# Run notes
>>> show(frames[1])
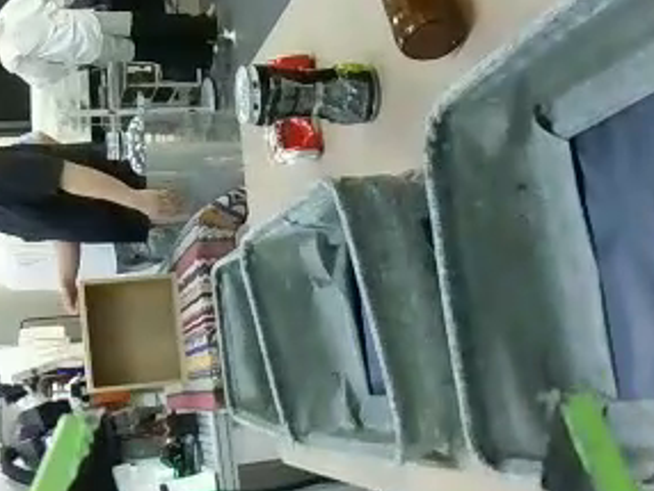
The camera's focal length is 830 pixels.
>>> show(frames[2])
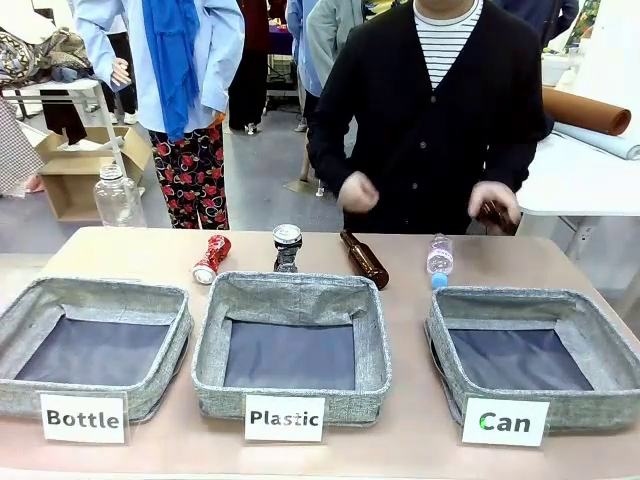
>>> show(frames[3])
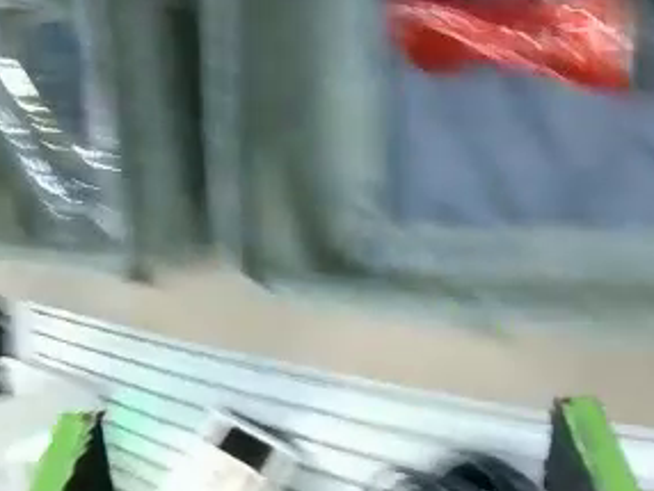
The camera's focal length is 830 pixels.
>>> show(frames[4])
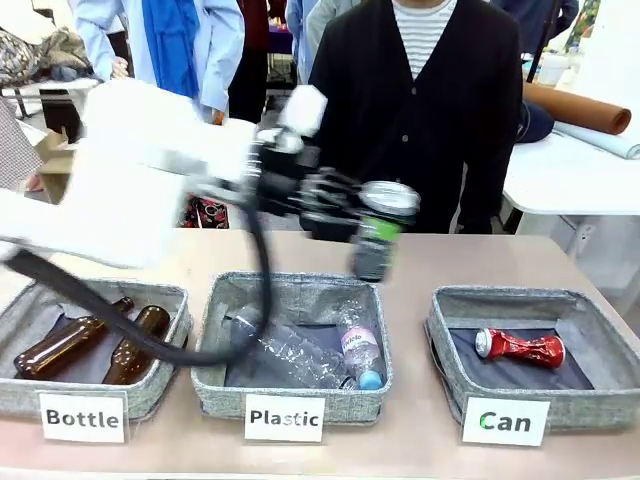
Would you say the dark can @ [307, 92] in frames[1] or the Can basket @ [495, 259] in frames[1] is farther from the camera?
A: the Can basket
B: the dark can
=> B: the dark can
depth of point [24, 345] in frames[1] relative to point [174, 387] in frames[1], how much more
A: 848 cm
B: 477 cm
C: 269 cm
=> C: 269 cm
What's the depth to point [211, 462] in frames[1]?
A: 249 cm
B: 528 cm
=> A: 249 cm
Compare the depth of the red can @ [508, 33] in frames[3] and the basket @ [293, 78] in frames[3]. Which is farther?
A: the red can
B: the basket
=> B: the basket
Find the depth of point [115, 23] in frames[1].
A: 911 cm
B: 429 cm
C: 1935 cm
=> B: 429 cm
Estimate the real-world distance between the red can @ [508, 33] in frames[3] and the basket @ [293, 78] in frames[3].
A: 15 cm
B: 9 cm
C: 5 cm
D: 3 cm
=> A: 15 cm
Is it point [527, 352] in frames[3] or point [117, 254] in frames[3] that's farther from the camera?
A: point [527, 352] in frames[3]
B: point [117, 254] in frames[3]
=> B: point [117, 254] in frames[3]
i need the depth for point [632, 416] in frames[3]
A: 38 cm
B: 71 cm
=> A: 38 cm
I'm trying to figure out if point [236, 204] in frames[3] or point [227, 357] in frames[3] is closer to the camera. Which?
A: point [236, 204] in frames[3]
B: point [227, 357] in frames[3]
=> A: point [236, 204] in frames[3]
